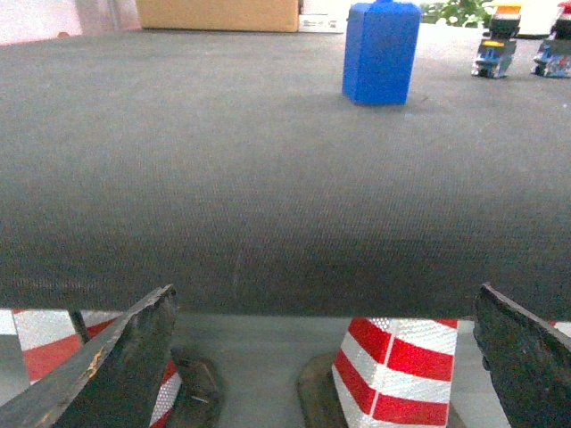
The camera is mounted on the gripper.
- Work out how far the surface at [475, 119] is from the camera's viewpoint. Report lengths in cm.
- The depth is 27.4 centimetres.
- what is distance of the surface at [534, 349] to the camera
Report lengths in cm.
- About 7.9 centimetres.
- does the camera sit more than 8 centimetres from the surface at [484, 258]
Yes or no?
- yes
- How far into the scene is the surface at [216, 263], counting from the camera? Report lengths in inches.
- Approximately 6.8 inches.
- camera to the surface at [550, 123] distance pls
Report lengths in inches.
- Approximately 10.6 inches.
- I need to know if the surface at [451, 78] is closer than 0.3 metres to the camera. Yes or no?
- no
